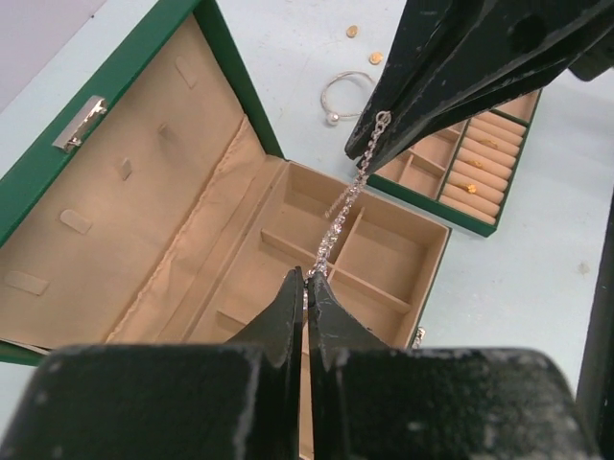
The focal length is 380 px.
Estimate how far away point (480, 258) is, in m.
0.40
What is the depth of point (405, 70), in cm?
11.6
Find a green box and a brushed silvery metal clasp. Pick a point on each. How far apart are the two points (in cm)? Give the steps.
Green box: at (519, 112), depth: about 44.8 cm
Brushed silvery metal clasp: at (69, 139), depth: about 17.8 cm
Offset in the image plane: about 38.1 cm
Depth offset = 44.8 - 17.8 = 27.0 cm
Distance = sqrt(offset in the image plane^2 + depth offset^2) = sqrt(38.1^2 + 27.0^2) = 46.7 cm
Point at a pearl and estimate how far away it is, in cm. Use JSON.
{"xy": [331, 117], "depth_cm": 44.9}
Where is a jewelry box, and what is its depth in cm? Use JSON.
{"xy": [154, 224], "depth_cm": 26.8}
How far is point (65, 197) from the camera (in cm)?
20.3
